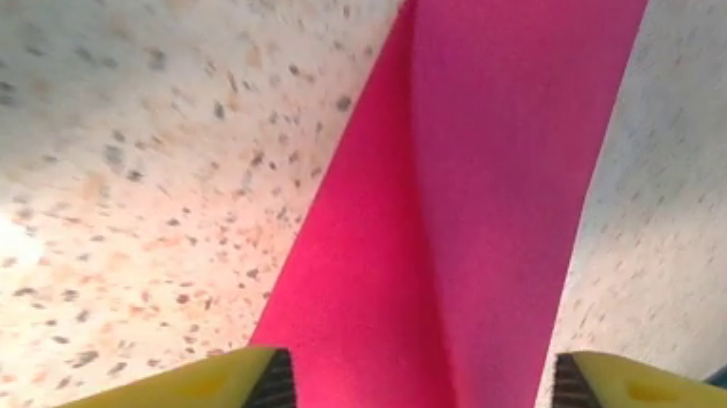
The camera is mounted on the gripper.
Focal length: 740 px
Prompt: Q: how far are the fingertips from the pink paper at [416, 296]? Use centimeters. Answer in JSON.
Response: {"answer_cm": 11.5}

